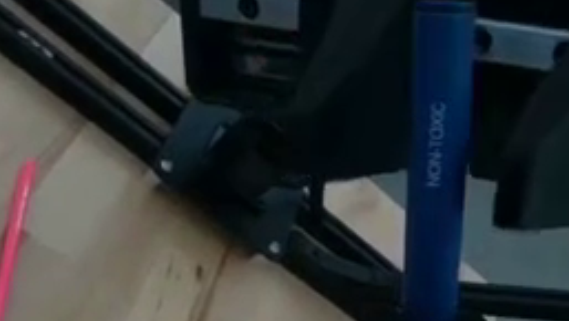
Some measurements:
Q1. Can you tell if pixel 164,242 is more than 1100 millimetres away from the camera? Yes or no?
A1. No.

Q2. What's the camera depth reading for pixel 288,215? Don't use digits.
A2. Five hundred eighty-seven millimetres.

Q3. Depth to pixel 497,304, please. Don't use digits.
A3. Five hundred eighty millimetres.

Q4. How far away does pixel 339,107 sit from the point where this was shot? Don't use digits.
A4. One hundred thirty-three millimetres.

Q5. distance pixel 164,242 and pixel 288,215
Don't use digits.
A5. One hundred five millimetres.

